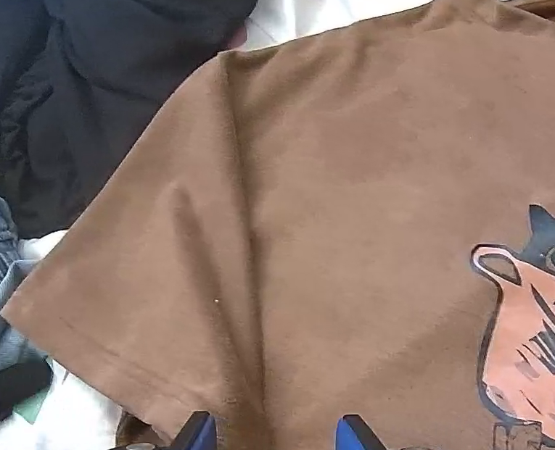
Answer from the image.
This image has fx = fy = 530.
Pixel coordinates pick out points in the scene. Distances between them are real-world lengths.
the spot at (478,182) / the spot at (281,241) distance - 101 millimeters
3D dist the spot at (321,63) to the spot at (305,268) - 160 millimeters
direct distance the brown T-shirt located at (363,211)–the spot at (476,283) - 70 millimeters
